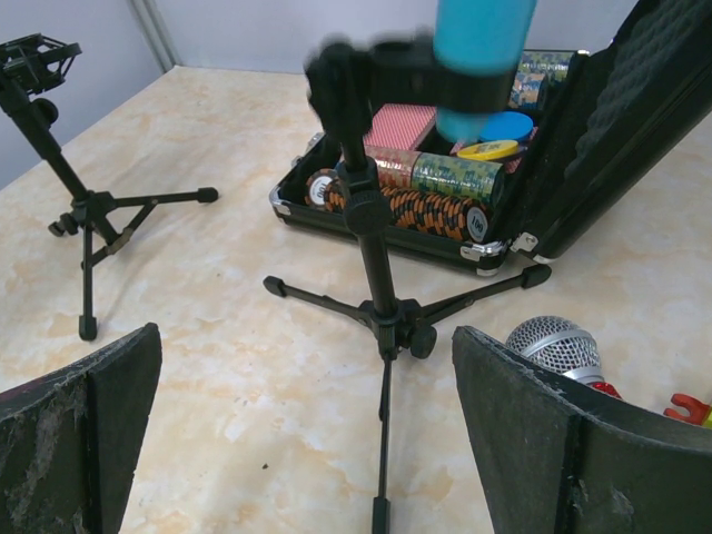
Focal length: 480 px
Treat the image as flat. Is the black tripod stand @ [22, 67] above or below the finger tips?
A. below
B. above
B

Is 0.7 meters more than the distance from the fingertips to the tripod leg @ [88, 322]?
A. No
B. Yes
B

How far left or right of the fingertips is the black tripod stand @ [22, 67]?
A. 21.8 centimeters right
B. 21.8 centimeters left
B

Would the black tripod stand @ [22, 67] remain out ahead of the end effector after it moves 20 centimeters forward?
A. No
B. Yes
B

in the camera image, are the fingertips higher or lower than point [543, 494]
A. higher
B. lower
A

